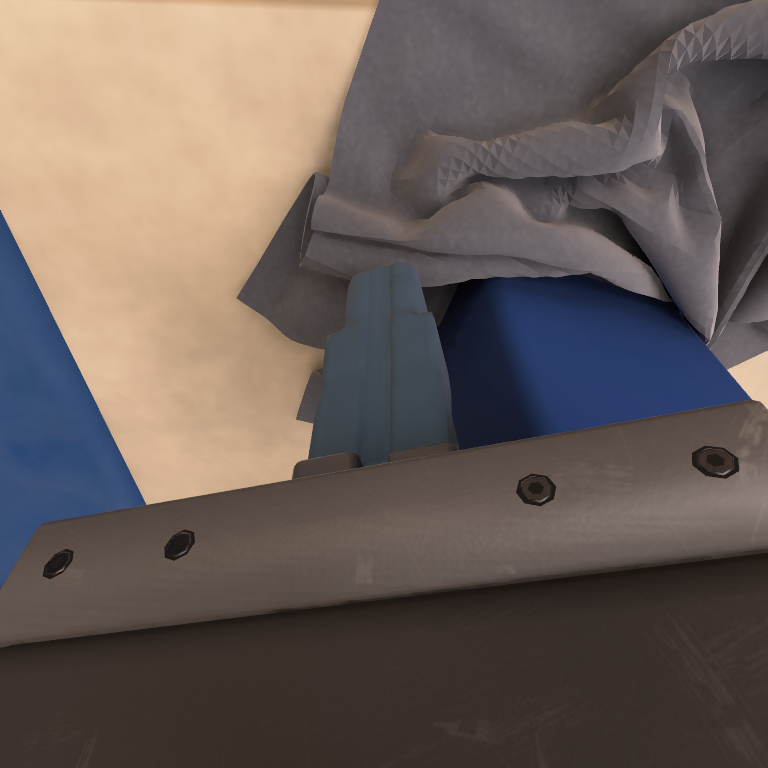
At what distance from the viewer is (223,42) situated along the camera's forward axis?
16.5cm

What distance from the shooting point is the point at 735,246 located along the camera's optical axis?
0.205 metres

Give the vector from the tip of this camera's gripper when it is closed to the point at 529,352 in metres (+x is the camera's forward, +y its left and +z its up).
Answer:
(-0.004, -0.042, -0.018)

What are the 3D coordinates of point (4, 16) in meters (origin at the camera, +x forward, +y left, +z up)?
(0.161, 0.124, 0.120)

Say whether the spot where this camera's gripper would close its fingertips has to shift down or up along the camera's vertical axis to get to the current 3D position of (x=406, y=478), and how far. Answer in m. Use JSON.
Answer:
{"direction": "down", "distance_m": 0.041}

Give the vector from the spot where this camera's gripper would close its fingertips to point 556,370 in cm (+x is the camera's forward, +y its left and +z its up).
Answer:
(-0.7, -4.9, -2.4)

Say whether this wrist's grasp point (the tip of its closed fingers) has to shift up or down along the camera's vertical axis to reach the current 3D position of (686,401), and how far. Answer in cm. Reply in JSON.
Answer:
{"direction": "down", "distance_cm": 3.3}

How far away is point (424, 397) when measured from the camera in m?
0.098

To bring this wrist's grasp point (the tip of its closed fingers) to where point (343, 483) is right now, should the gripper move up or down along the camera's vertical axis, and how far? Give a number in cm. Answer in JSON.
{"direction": "down", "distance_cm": 4.2}

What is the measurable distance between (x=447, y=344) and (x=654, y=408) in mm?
87

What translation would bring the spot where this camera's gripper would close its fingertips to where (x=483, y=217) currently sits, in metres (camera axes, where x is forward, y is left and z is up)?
(0.012, -0.032, 0.028)

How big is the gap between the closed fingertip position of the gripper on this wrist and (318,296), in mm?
69

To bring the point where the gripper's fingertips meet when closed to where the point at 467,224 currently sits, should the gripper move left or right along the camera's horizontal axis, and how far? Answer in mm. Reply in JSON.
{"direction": "right", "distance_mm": 26}

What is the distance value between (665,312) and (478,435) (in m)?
0.117

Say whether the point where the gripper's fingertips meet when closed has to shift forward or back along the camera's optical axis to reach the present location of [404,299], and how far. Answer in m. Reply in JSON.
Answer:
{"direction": "back", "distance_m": 0.024}

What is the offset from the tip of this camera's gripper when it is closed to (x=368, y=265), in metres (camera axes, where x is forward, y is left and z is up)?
(0.021, 0.007, 0.014)

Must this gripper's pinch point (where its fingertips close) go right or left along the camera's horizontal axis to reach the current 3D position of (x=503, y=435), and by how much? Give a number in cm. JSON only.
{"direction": "right", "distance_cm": 3.2}

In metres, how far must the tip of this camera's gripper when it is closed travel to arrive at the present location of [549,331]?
0.055

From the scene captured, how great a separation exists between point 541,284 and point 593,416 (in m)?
0.076

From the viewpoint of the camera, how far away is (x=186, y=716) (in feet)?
0.172
